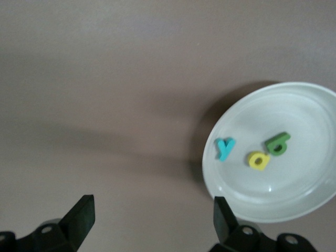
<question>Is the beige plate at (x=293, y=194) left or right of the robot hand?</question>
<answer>right</answer>
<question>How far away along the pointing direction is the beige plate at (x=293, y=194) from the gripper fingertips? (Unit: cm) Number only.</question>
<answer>12.4</answer>
